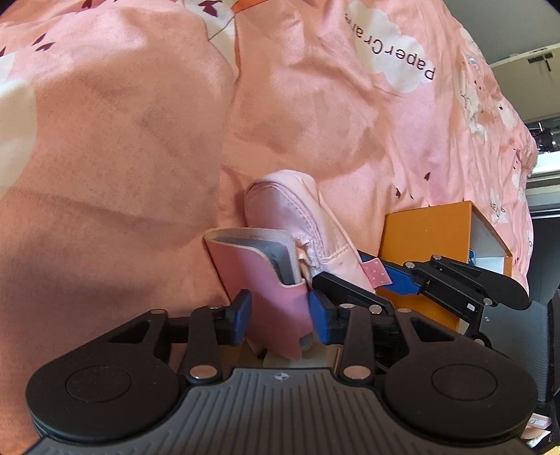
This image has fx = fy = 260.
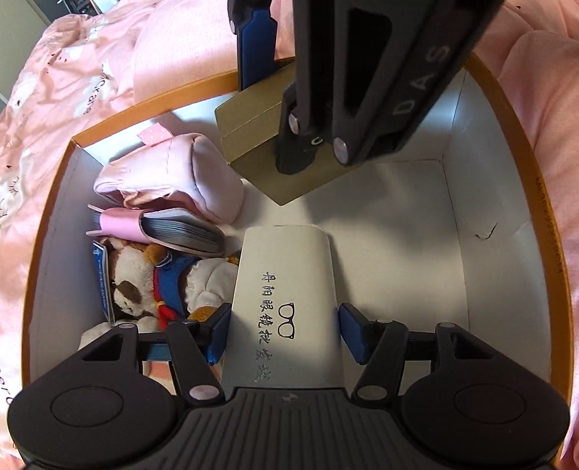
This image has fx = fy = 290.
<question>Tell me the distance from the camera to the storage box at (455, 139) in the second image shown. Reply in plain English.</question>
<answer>About 16.0 cm from the camera.</answer>
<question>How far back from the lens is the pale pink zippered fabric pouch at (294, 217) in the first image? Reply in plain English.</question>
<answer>The pale pink zippered fabric pouch at (294, 217) in the first image sits about 15.5 cm away.</answer>
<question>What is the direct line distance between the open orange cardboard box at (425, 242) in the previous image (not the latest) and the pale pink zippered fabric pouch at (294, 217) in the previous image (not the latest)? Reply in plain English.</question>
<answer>Just about 15.8 cm.</answer>
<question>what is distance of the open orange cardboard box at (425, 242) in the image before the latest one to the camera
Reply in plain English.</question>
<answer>23.3 cm or so.</answer>
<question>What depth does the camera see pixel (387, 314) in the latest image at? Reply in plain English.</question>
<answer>I'd say 16.4 cm.</answer>
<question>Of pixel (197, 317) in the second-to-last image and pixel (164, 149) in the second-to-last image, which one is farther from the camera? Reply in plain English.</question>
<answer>Pixel (164, 149) in the second-to-last image is further.</answer>
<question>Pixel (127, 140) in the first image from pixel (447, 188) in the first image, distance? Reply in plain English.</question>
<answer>41.0 cm</answer>
